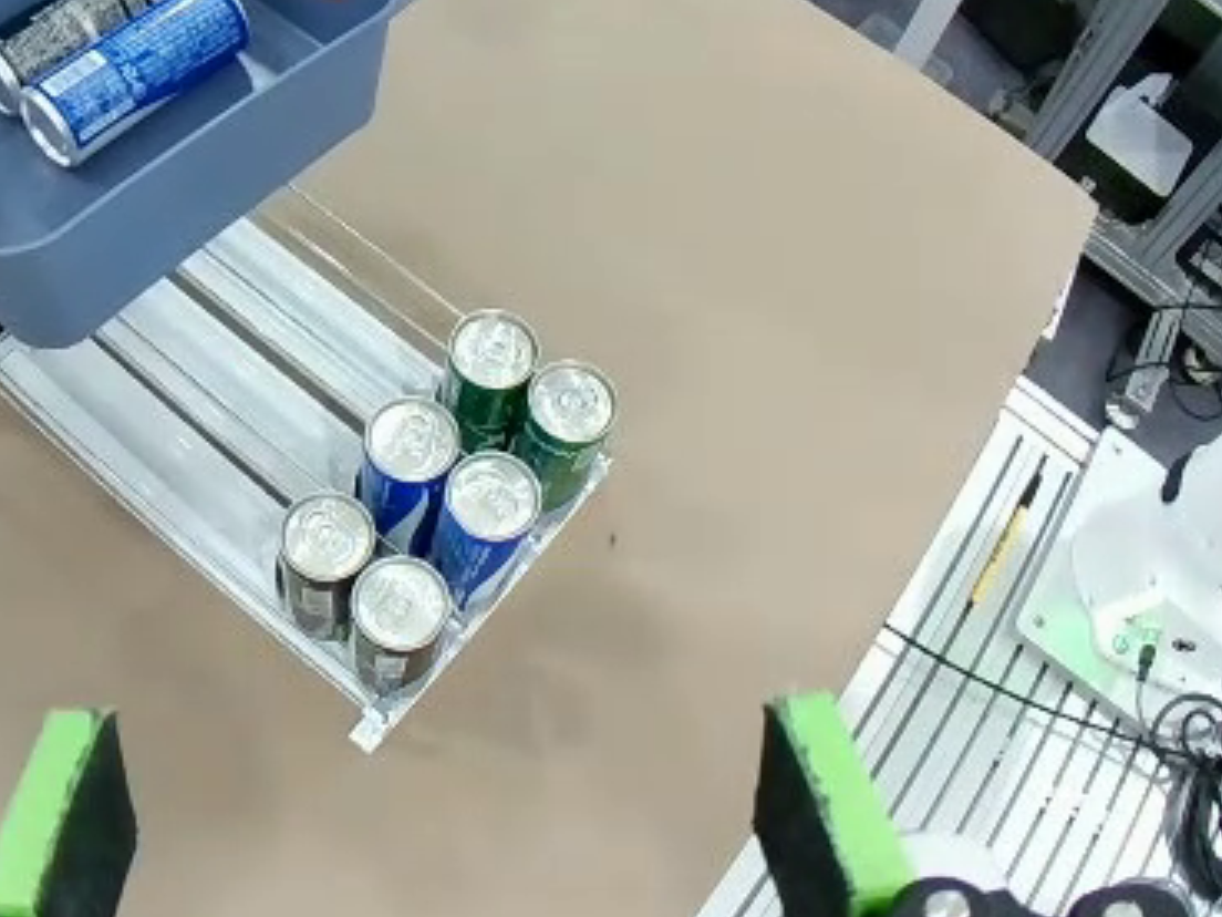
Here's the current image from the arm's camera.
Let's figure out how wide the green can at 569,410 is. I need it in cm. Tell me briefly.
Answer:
Close to 4.7 centimetres.
